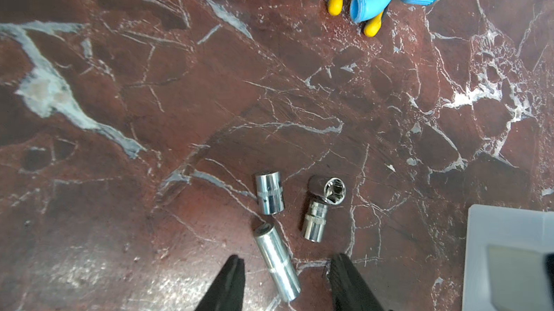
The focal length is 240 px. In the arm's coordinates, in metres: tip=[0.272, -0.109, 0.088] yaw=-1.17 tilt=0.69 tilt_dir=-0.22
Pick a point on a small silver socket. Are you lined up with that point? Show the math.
Small silver socket: pixel (328, 189)
Where the gripper would land if it went straight down: (239, 216)
Offset right in the image ≈ 0.055 m
Offset up in the image ≈ 0.018 m
Image right, in the arm's axes = (cos(yaw), sin(yaw)) = (cos(-1.17), sin(-1.17)) = (0.390, -0.921)
Image up, in the arm's axes = (-sin(yaw), cos(yaw)) = (0.921, 0.390)
Move = offset right × image right + offset up × image up = 0.055 × (0.390, -0.921) + 0.018 × (0.921, 0.390) = (0.038, -0.044) m
Goal = tip + move = (0.272, -0.109) + (0.038, -0.044) = (0.310, -0.153) m
Length of the move = √(0.038² + (-0.044)²) = 0.058 m
Lined up (within 0.02 m)? 0.058 ≥ 0.02, so no
